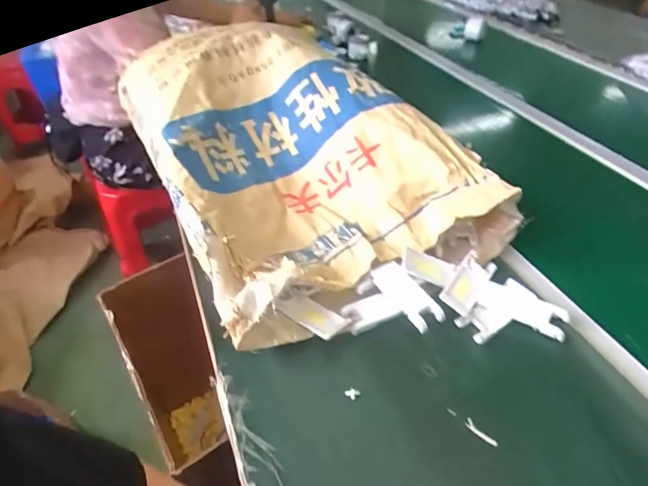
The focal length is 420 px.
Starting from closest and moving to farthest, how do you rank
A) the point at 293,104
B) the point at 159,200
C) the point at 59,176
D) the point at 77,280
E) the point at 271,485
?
the point at 271,485 → the point at 293,104 → the point at 159,200 → the point at 77,280 → the point at 59,176

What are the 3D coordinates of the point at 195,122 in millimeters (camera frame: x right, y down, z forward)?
(-213, -200, 688)

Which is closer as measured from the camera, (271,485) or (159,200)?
(271,485)

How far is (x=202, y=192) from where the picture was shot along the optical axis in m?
0.57

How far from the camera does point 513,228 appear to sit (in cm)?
59.3

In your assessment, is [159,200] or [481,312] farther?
[159,200]

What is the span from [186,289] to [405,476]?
814mm

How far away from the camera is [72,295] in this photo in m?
1.71

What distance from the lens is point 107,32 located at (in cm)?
107.1

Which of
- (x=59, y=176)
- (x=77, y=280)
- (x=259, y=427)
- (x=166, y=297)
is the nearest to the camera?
(x=259, y=427)

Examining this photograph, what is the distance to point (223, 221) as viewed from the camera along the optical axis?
0.57m

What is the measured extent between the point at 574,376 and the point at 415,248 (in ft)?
0.77

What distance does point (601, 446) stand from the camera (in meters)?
0.40

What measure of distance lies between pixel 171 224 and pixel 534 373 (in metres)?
1.85

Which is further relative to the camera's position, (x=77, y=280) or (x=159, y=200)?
(x=77, y=280)

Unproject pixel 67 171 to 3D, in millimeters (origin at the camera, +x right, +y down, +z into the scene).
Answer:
(-1258, -352, 2042)

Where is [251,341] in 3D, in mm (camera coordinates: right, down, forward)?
(-86, 117, 496)

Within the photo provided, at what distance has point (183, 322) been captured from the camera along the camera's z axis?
113.3cm

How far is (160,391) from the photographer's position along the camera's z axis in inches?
48.90

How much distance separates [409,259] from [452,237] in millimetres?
118

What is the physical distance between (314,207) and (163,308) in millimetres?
686

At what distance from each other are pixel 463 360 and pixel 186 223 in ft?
1.28

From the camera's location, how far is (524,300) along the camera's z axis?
0.53m
